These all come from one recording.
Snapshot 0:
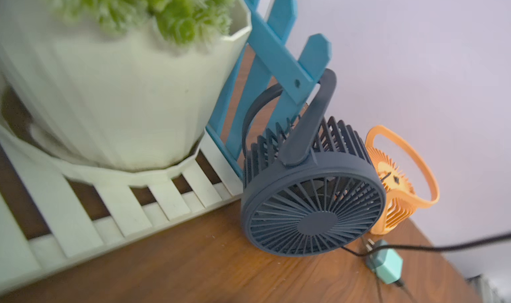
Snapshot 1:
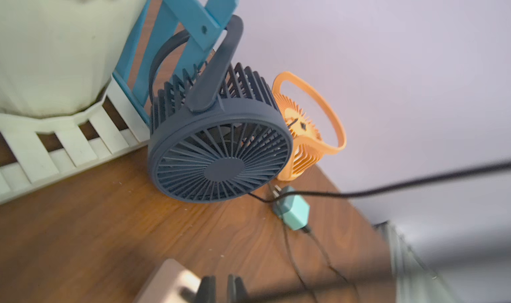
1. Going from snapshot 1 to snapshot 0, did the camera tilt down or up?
up
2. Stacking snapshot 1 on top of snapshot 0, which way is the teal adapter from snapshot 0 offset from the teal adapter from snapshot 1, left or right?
right
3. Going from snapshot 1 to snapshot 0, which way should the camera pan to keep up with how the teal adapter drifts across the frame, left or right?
right
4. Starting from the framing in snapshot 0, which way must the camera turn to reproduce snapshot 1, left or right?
right
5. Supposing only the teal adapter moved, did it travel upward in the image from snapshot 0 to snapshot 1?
yes
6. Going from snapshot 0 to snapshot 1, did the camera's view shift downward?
yes
